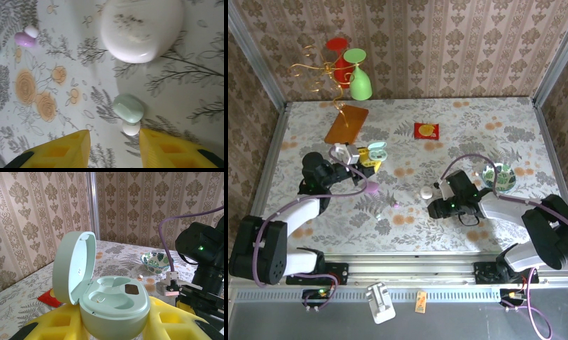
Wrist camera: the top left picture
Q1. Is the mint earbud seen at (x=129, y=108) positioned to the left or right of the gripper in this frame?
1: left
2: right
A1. 2

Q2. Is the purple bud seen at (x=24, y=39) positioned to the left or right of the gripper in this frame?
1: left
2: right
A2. 1

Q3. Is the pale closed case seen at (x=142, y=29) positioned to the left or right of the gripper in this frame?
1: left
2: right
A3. 2

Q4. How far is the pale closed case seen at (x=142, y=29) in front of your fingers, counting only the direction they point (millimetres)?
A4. 8 mm

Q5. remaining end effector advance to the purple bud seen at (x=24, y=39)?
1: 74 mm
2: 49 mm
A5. 1

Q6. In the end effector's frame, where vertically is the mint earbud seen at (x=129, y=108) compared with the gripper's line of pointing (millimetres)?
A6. 16 mm up

